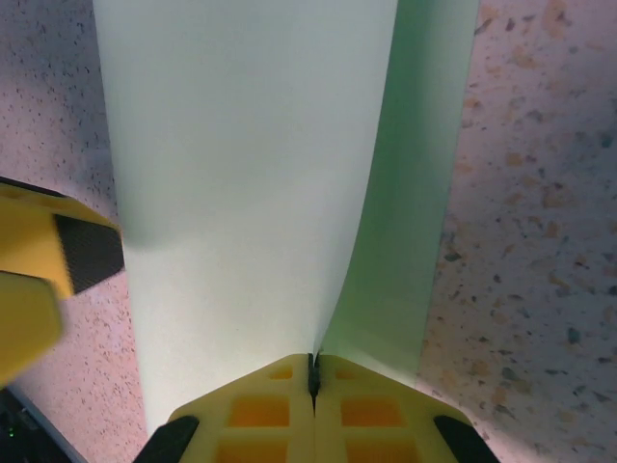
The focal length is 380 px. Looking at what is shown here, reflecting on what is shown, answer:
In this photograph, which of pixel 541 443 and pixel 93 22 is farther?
pixel 93 22

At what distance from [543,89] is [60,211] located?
5.45 inches

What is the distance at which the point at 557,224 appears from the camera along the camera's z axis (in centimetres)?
6.8

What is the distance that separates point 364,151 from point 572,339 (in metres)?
0.057

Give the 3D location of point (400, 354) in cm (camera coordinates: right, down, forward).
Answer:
(2.3, 3.0, 9.6)

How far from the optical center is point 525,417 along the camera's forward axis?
0.264 ft

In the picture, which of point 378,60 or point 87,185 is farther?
point 87,185

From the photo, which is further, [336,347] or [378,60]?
[336,347]

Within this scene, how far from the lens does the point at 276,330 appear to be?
122 mm

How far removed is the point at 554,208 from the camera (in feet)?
0.223

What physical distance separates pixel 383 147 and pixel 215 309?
0.288 ft

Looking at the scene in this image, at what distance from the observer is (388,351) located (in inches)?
3.87

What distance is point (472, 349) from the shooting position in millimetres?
84

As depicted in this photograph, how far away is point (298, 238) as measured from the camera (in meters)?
0.107

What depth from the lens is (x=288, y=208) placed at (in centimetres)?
10.6

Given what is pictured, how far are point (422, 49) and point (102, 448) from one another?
32.2 centimetres

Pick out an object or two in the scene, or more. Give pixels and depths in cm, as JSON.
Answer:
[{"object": "table", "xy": [539, 193], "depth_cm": 6.9}]

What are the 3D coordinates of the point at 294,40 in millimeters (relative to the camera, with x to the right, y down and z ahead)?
(-4, -48, 91)
